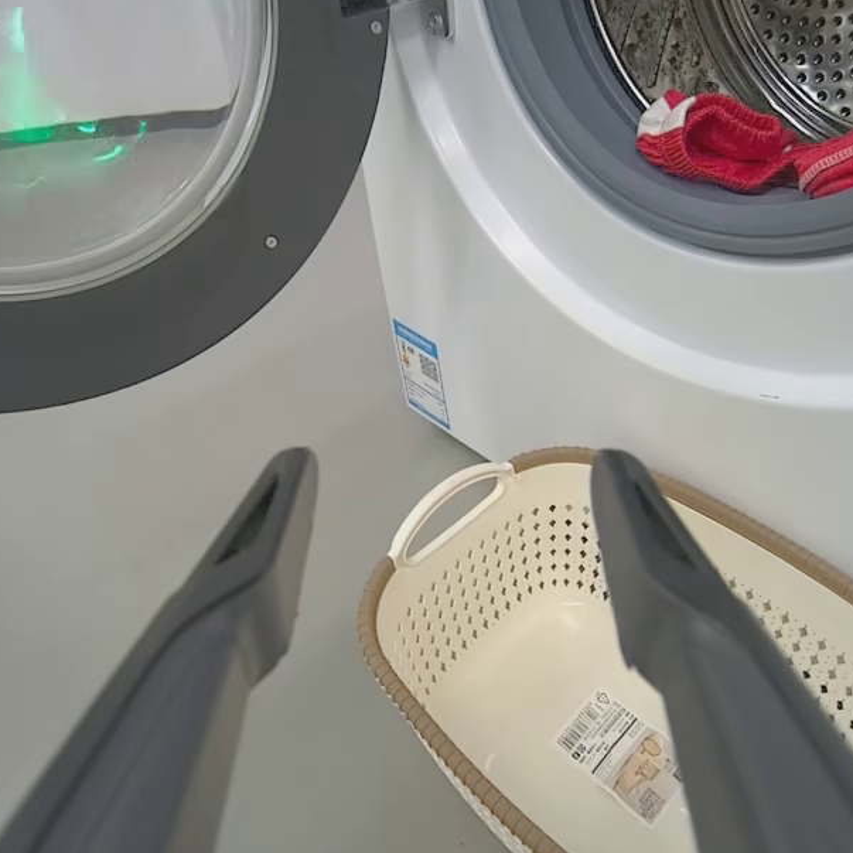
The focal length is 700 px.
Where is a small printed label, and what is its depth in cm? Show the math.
Position in the image: (610, 744)
Endpoints: (600, 785), (648, 727)
Span in pixels = sqrt((648 - 600)^2 + (785 - 727)^2) = 75 px
True span: about 5.2 cm
Depth = focal length * true span / span in pixels = 700 * 5.2 / 75 = 48.5 cm
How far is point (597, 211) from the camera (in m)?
0.436
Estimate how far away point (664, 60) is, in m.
0.621
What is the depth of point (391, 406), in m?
0.801
